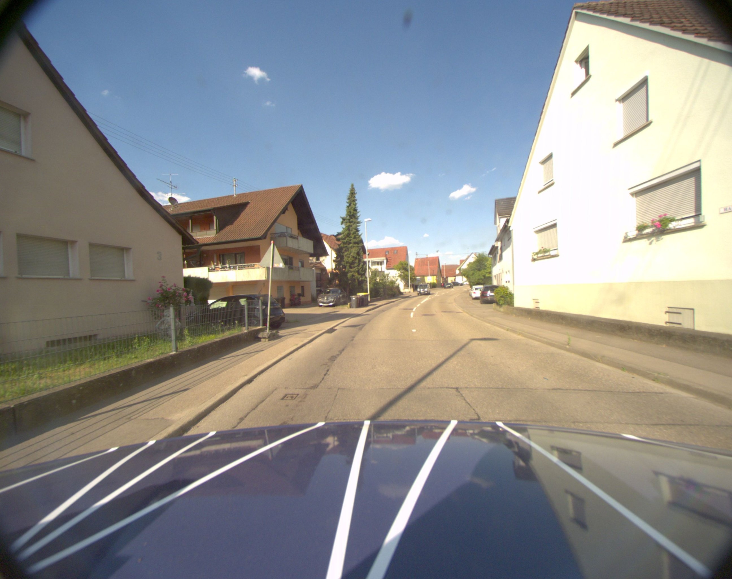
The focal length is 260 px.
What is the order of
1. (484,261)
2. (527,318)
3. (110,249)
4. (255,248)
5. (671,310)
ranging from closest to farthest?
(671,310) → (110,249) → (527,318) → (255,248) → (484,261)

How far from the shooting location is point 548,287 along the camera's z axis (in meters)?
9.87

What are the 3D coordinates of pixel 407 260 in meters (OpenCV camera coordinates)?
(10.33, -8.32, 66.61)

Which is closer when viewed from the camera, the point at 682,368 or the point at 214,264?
the point at 682,368

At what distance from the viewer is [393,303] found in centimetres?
3498

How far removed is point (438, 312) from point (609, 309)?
16387 millimetres

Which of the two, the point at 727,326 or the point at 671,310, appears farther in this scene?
the point at 671,310

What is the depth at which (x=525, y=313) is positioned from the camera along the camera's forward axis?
1146 cm

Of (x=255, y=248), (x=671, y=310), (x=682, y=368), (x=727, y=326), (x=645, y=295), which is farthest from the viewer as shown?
(x=255, y=248)

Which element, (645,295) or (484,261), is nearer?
(645,295)

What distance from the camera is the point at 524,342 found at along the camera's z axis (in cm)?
903

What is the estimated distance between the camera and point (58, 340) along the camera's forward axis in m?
6.30

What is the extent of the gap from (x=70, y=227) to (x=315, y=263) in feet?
103

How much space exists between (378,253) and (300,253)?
44.8m

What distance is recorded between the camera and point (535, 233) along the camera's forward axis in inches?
417

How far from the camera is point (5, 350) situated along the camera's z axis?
5.52 m

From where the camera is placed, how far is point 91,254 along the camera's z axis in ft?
23.6

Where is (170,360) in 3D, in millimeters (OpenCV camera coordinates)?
(-3906, 1347, 5108)

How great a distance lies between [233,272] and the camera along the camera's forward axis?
18684mm

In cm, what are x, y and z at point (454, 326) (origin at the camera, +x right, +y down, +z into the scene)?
(495, 190, 1458)

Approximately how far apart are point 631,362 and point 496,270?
31223 mm

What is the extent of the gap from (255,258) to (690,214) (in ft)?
69.8

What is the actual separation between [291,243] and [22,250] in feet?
51.7
